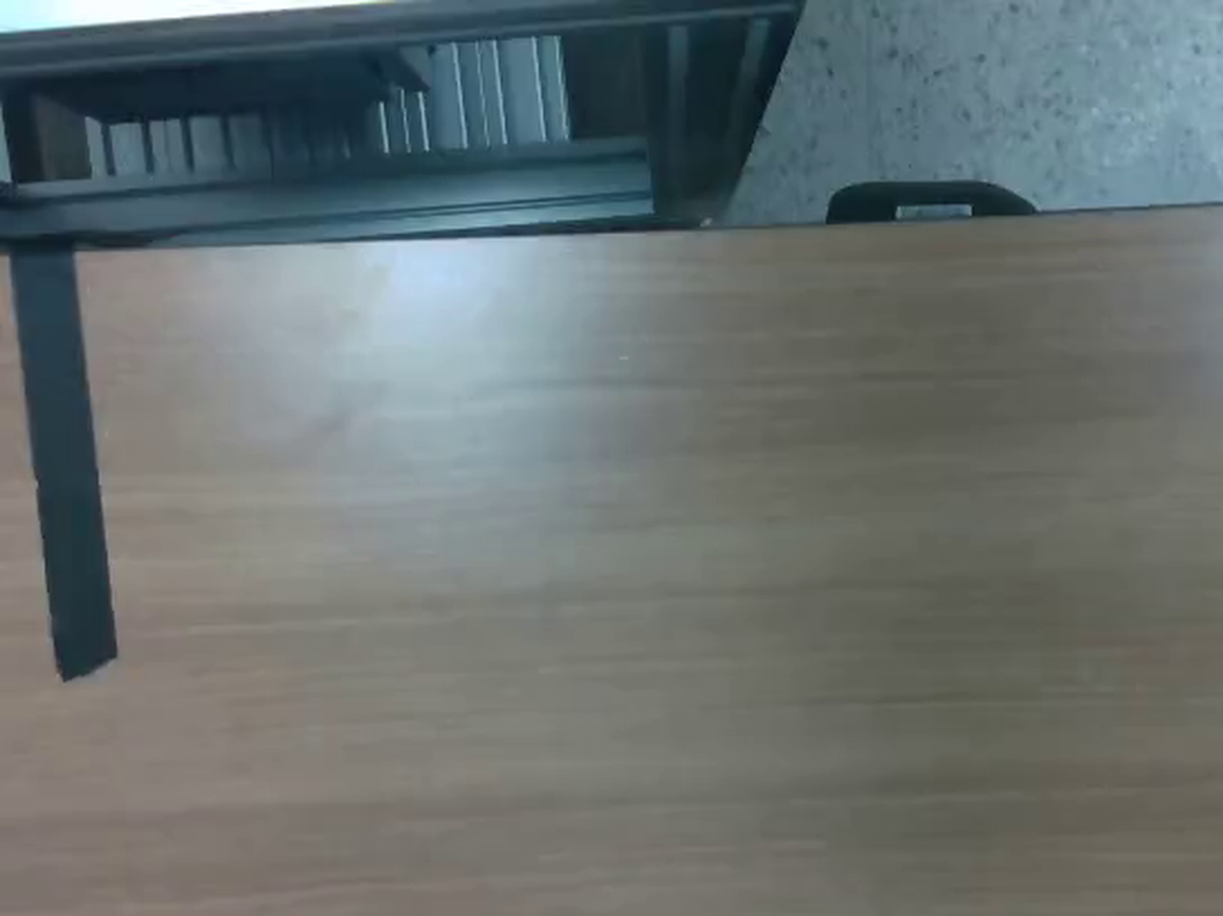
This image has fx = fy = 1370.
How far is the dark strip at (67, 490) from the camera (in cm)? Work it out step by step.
True size ≈ 15.6 cm
Opposite edges: (41, 250), (88, 671)
Size in pixels = √((88 - 41)² + (671 - 250)²) = 424 px
Depth = focal length · true size / size in pixels = 1370 · 15.6 / 424 = 50.4 cm
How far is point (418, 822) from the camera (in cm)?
53.3
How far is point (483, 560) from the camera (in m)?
0.521
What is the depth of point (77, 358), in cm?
50.7
